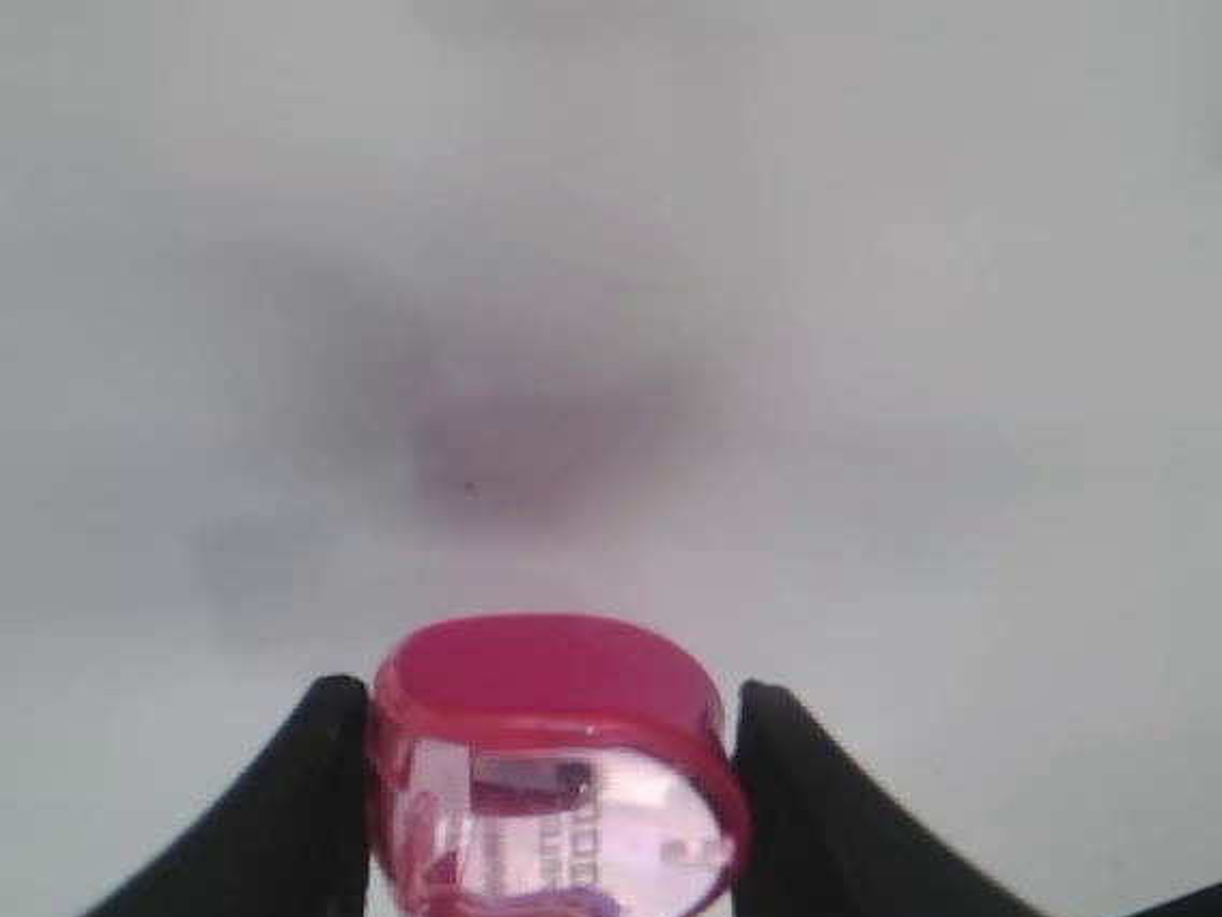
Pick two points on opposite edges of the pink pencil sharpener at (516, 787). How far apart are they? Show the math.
Physical size ≈ 3.5 cm
Opposite edges: (373, 787), (741, 787)
Size in the image = 741 − 373 = 368 px
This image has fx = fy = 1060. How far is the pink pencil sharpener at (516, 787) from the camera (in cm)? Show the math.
Distance from the camera = focal length × physical size / size in the image = 1060 × 3.5 / 368 = 10.1 cm
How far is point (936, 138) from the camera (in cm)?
11.1
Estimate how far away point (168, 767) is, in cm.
15.3
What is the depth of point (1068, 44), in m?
0.107
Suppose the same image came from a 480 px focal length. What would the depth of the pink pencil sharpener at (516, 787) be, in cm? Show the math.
Distance from the camera = focal length × physical size / size in the image = 480 × 3.5 / 368 = 4.6 cm
